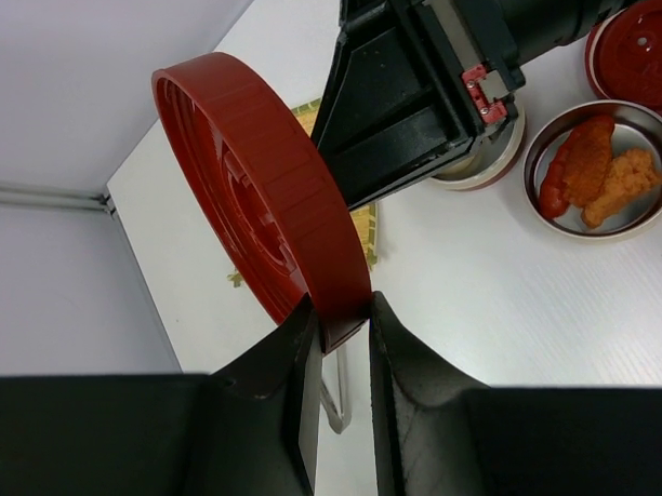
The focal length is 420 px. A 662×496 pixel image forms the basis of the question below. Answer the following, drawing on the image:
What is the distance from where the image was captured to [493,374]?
16.41 inches

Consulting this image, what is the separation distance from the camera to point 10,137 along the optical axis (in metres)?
0.602

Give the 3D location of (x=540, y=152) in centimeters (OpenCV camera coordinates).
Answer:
(18.6, -8.5, 36.9)

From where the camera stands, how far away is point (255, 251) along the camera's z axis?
0.695 feet

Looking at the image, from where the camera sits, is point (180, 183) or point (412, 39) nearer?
point (412, 39)

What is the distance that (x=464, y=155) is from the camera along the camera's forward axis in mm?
165

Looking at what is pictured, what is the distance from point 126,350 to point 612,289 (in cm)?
67.3

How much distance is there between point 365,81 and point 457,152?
0.045m

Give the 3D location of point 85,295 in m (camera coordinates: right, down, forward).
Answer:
(-0.397, 0.077, 0.688)

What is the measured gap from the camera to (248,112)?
0.363 ft

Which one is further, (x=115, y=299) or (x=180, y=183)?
(x=115, y=299)

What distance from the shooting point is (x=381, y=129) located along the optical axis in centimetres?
16.4

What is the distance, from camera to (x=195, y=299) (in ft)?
2.099

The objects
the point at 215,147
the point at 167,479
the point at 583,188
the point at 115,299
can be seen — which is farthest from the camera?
the point at 115,299

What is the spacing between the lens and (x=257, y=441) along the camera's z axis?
52mm

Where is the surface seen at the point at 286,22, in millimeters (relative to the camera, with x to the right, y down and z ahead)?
(-59, -298, 554)

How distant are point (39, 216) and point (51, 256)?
0.258 feet

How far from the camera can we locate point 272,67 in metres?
0.565

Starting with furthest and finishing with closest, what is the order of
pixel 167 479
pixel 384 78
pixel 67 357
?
pixel 67 357 → pixel 384 78 → pixel 167 479

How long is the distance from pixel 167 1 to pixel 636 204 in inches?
22.79

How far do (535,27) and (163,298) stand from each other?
649 mm

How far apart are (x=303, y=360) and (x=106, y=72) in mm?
644

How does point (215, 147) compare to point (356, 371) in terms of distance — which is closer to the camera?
point (215, 147)
